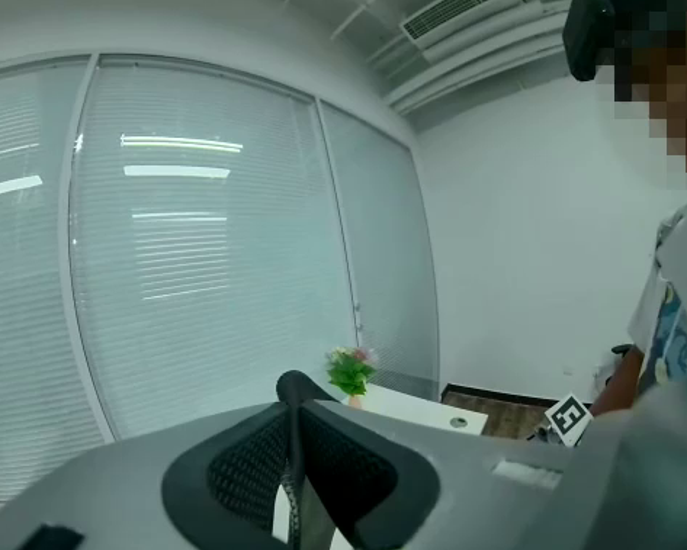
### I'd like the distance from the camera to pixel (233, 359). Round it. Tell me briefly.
The camera is separated from pixel (233, 359) by 70 cm.

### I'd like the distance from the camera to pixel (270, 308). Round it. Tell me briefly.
The camera is separated from pixel (270, 308) by 83 cm.

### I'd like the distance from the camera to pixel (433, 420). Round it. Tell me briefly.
The camera is separated from pixel (433, 420) by 79 cm.

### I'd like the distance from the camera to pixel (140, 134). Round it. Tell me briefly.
The camera is separated from pixel (140, 134) by 52 cm.

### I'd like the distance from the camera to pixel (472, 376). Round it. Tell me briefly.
The camera is separated from pixel (472, 376) by 198 cm.

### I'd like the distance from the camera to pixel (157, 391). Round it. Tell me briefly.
The camera is separated from pixel (157, 391) by 49 cm.

